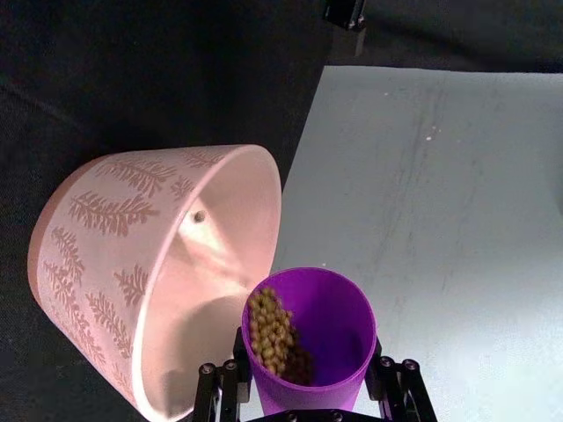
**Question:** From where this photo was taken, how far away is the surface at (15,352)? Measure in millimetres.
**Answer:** 157

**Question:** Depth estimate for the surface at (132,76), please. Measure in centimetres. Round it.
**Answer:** 18

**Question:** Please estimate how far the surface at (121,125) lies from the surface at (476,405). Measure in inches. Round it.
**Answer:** 28

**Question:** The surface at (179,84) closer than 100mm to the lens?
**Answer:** Nope

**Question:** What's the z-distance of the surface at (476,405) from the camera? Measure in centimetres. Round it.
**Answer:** 61

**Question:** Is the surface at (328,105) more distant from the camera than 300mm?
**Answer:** Yep

